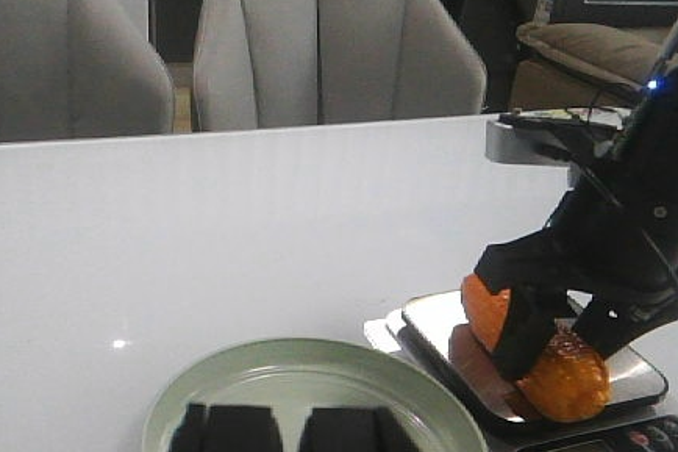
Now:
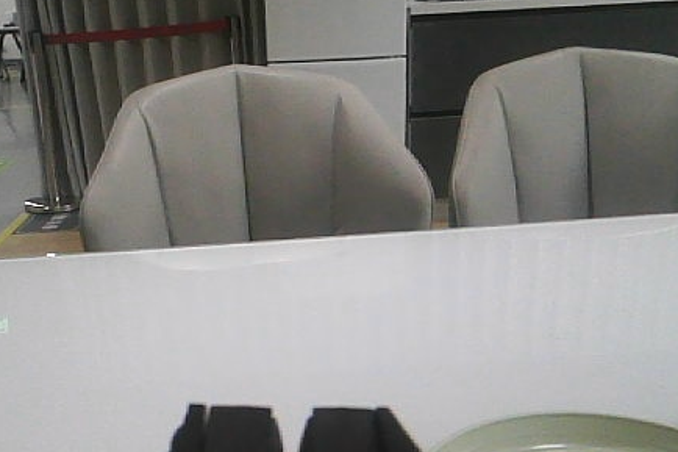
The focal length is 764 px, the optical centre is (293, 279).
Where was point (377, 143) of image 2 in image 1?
[114, 31]
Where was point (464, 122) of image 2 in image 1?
[204, 13]
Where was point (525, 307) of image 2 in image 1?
[255, 222]
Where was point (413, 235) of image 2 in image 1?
[153, 140]
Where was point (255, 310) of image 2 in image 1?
out of view
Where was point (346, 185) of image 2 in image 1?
[83, 75]
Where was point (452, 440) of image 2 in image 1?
[183, 372]
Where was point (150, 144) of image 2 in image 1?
out of view
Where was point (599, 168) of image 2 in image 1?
[328, 65]
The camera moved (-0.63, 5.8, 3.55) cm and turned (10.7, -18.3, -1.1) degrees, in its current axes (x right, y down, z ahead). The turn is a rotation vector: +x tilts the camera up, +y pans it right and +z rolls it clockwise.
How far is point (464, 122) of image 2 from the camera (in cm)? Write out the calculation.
In image 1: (204, 13)
Lens distortion: small
Corrected for the turn = (204, 13) rotated by (-10.7, 18.3, 1.1) degrees = (453, 164)
Disparity in y = 164 - 122 = 42 px
Pixels from centre = 164 - 279 = -115 px
Depth = (focal length · move down - pixels from centre · move ahead) / disparity = (764 · 5.8 - (-115) · 3.55) / 42 = (4431.2 - (-408.25)) / 42 = 4839.45 / 42 = 115.2 cm
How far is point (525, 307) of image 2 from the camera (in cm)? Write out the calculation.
In image 1: (255, 222)
Lens distortion: small
Corrected for the turn = (255, 222) rotated by (-10.7, 18.3, 1.1) degrees = (505, 369)
Disparity in y = 369 - 307 = 62 px
Pixels from centre = 369 - 279 = 90 px
Depth = (focal length · move down - pixels from centre · move ahead) / disparity = (764 · 5.8 - 90 · 3.55) / 62 = (4431.2 - 319.5) / 62 = 4111.7 / 62 = 66.3 cm
